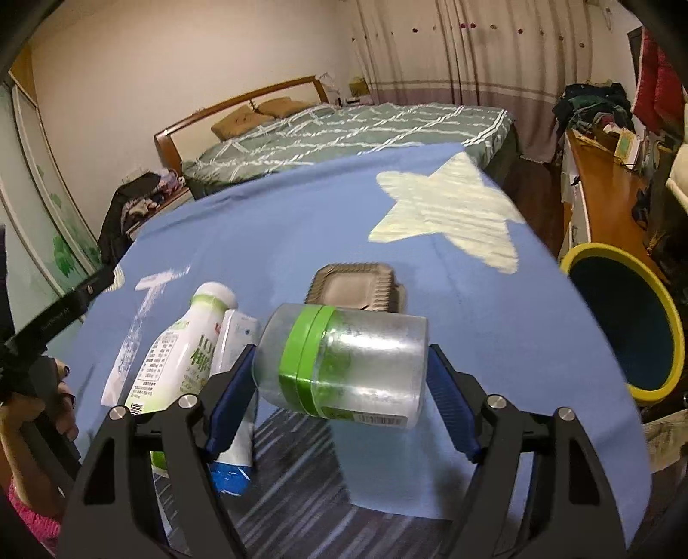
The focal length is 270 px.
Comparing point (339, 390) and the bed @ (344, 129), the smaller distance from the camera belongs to point (339, 390).
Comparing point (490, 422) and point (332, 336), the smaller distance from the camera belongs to point (490, 422).
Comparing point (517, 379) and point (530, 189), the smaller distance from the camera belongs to point (517, 379).
